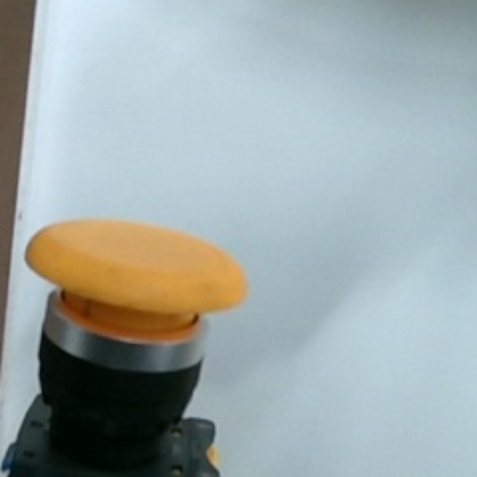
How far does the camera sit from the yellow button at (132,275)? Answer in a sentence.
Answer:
The camera is 129 mm from the yellow button at (132,275).
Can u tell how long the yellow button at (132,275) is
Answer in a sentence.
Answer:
It's about 39 mm long.
